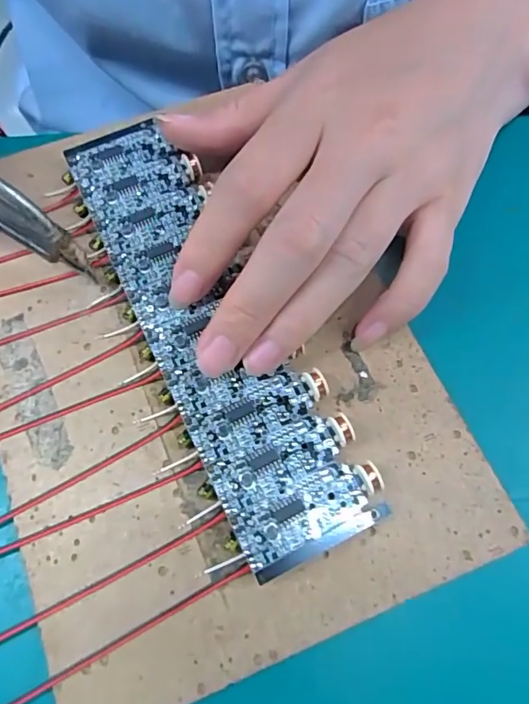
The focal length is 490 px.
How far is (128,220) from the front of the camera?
17.4 cm

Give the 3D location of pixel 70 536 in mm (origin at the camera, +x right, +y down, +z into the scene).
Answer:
(-56, 53, 142)

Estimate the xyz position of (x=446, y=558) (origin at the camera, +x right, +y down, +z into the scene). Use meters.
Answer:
(0.051, 0.058, 0.138)

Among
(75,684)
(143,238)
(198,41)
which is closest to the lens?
(75,684)

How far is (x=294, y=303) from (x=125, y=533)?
3.25 inches

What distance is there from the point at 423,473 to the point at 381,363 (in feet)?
0.120

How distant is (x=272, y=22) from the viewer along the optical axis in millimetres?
196

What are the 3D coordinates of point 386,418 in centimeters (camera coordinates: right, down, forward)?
(3.8, 2.1, 15.3)

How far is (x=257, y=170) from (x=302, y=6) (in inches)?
3.84

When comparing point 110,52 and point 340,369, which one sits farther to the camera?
point 110,52

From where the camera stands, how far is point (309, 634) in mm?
132

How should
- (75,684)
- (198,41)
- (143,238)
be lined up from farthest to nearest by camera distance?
(198,41)
(143,238)
(75,684)

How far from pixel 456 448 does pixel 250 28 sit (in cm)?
17.9

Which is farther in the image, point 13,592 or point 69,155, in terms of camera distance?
point 69,155

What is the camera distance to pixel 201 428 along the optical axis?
0.146 metres

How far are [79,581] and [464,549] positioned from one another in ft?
0.357

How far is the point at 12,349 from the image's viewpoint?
163 millimetres

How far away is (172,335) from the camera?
15.7cm

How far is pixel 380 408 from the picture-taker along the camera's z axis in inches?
6.06

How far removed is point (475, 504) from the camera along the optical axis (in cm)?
14.3

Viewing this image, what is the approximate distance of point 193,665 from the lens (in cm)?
13.0

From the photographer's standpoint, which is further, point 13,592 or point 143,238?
point 143,238
